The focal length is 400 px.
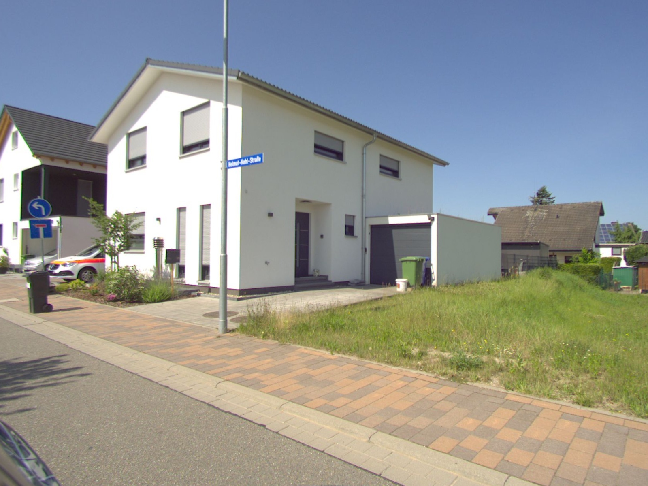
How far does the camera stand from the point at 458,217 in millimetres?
16443

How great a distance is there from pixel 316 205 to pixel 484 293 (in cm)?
628

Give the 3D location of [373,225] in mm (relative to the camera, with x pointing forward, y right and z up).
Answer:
(15126, 1869, 647)

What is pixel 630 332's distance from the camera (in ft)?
41.3

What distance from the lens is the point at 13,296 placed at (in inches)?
509

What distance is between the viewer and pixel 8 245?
83.7 ft

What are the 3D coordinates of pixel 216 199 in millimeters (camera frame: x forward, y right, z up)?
(11677, -3082, 1226)

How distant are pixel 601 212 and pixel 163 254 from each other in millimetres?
54124

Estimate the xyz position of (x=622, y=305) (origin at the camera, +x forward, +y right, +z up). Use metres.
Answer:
(19.52, 14.71, -2.97)

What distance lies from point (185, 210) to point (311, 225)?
4.24 metres

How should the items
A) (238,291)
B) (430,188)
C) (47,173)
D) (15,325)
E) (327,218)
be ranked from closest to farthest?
(15,325) < (238,291) < (327,218) < (430,188) < (47,173)

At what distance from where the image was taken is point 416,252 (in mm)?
14126

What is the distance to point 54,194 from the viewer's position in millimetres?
25666

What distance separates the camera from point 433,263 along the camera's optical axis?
13.5 m

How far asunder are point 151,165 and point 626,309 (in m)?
20.2

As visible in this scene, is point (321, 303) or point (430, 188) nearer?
point (321, 303)

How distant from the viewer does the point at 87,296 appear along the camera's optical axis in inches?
486

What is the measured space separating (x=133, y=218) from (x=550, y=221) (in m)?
49.5

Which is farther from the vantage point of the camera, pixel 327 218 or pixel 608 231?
pixel 608 231

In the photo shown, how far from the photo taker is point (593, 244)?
1721 inches

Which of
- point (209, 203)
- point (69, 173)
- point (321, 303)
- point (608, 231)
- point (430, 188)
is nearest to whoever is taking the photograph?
point (321, 303)

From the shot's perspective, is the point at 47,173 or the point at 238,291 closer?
the point at 238,291

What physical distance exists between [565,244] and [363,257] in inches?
1580
